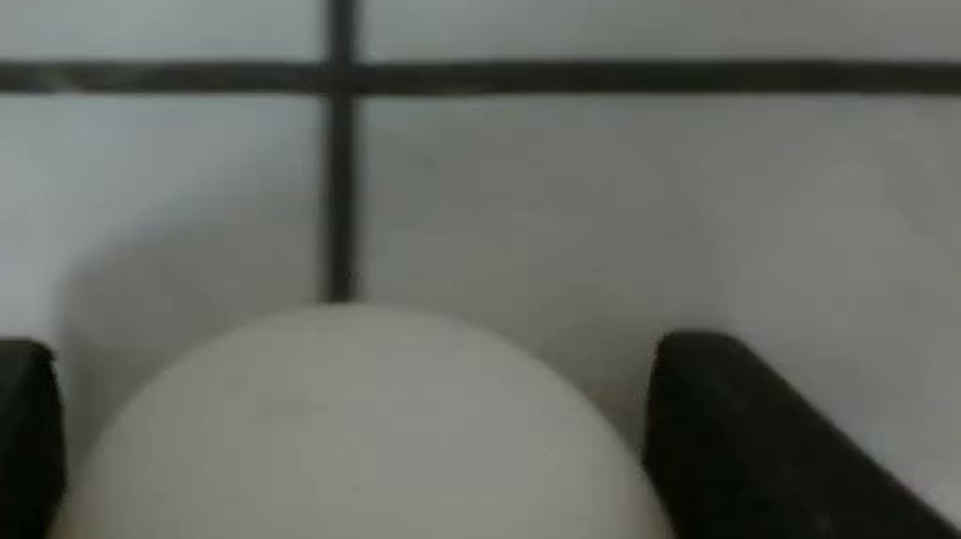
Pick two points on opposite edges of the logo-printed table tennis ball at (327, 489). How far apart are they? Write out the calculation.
Real size ≈ 3.4 cm
Edges: (72, 489), (651, 489)
Apparent size = 651 − 72 = 579 px
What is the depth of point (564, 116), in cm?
11.4
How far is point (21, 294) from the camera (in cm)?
12.0
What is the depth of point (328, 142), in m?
0.116
